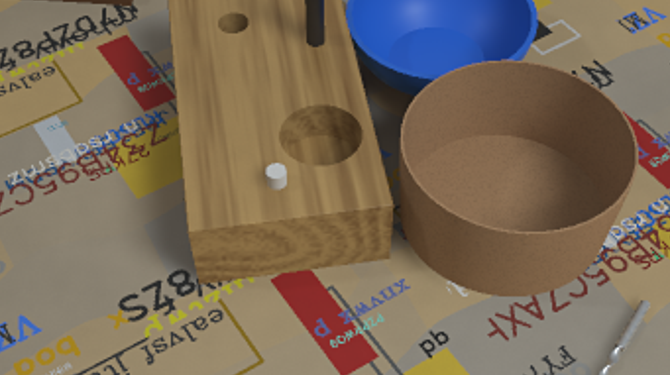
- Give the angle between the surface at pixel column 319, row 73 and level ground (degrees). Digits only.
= 0
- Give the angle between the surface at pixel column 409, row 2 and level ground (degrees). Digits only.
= 51
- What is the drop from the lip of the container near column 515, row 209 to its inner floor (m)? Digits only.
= 0.046
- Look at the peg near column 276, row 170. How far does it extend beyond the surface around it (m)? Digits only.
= 0.007
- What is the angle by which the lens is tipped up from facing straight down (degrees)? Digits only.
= 40
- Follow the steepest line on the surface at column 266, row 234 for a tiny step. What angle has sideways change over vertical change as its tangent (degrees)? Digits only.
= 0
